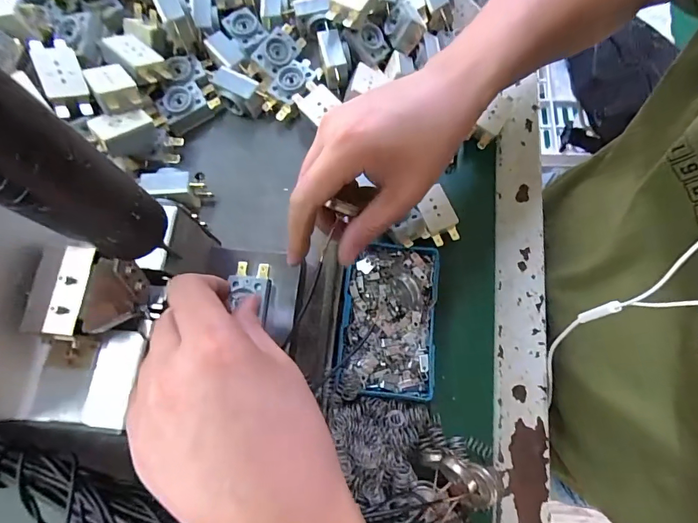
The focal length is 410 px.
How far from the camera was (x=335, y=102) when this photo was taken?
31.7 centimetres

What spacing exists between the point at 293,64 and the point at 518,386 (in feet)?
1.020

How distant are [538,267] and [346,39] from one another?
246 millimetres

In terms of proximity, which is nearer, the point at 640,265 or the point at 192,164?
the point at 640,265

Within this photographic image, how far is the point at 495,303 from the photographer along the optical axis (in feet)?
1.078

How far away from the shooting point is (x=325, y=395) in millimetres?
282

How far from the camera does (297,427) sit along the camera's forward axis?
0.173 meters

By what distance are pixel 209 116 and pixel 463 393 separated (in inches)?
11.91

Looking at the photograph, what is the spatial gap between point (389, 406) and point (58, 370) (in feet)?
0.659

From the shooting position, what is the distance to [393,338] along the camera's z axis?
0.306 metres

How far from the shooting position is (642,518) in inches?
10.19

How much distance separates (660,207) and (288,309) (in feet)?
0.816

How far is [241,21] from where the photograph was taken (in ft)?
1.126

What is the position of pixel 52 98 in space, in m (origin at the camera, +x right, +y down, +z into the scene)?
(-0.209, -0.115, 0.287)

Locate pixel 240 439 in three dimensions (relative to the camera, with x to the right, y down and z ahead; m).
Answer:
(-0.042, 0.070, 0.159)

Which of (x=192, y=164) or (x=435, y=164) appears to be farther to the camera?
(x=192, y=164)

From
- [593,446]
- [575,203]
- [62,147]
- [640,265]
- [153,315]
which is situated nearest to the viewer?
[62,147]

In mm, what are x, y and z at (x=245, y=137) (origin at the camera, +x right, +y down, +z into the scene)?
(-86, -103, 336)

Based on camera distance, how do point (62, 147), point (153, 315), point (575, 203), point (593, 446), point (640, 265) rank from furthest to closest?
point (575, 203)
point (593, 446)
point (640, 265)
point (153, 315)
point (62, 147)

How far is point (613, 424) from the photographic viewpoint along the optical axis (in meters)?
0.287

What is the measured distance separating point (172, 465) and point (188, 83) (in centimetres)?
28.7

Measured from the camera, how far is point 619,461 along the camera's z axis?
0.281 meters
